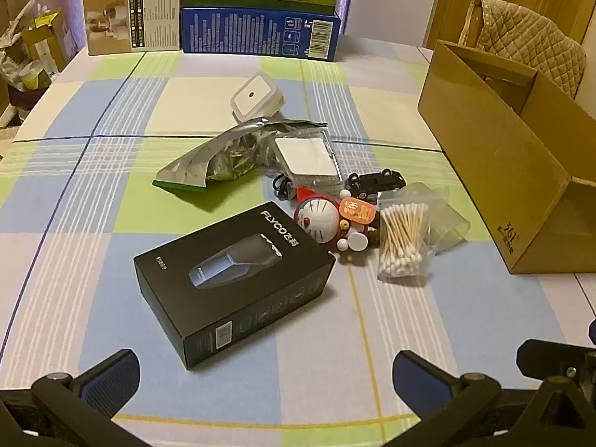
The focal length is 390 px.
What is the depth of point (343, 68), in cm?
64.6
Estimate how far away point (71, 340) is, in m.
0.278
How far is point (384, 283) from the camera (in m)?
0.340
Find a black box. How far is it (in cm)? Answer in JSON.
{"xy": [215, 285], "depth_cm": 26.8}
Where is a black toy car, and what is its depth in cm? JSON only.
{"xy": [362, 186], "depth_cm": 40.6}
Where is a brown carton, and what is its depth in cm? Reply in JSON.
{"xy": [561, 200], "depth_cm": 27.6}
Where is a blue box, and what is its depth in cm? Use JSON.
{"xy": [209, 29], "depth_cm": 60.5}
